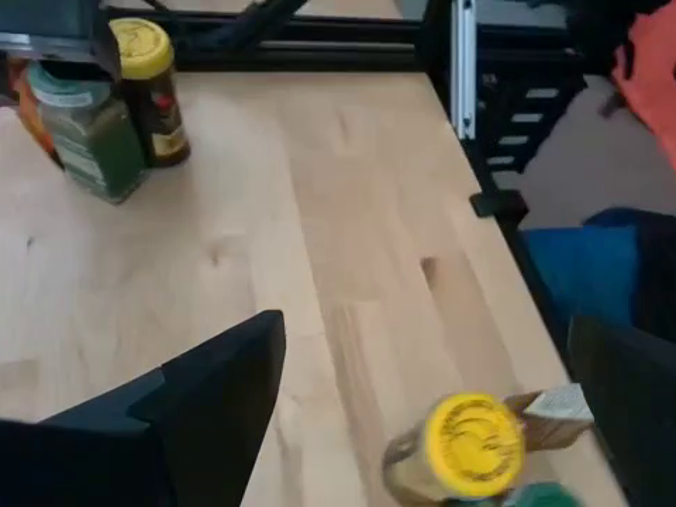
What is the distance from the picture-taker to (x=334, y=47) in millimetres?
512

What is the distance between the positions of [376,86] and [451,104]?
8.6 cm

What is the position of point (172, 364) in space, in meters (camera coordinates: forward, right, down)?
(0.079, -0.027, 0.018)

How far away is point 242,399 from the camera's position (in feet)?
0.277

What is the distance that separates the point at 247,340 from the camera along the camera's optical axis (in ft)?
0.289

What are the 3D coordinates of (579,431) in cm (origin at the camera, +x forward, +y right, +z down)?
(24.9, 14.0, 10.4)

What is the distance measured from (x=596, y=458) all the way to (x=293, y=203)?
0.315m

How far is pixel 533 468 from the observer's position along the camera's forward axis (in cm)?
30.9

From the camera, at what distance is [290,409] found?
0.313m

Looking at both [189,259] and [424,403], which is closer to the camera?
[424,403]

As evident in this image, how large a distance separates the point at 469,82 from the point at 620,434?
1.487 ft

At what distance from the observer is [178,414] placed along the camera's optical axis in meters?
0.065

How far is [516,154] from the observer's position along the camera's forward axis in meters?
0.682

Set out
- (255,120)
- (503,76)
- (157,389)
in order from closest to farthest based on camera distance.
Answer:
(157,389)
(255,120)
(503,76)

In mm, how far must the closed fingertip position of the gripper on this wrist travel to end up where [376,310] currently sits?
255

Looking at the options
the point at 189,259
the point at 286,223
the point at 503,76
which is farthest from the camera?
the point at 503,76

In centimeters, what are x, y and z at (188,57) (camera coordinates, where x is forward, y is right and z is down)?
(46.2, -14.5, -19.2)

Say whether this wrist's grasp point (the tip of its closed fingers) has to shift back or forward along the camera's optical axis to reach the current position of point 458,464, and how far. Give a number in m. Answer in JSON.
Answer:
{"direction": "forward", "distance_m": 0.099}

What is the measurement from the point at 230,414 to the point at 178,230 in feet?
1.046

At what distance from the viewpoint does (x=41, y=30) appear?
18.9 centimetres

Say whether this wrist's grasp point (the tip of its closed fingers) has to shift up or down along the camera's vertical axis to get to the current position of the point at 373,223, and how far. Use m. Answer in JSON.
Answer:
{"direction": "up", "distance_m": 0.047}

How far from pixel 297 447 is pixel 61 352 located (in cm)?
16.7

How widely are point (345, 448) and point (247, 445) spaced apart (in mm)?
236

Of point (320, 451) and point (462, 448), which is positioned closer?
point (462, 448)

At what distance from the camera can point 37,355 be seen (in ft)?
1.025

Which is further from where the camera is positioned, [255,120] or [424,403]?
[255,120]

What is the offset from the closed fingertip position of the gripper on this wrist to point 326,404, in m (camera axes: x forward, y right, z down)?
(0.209, -0.029, 0.085)
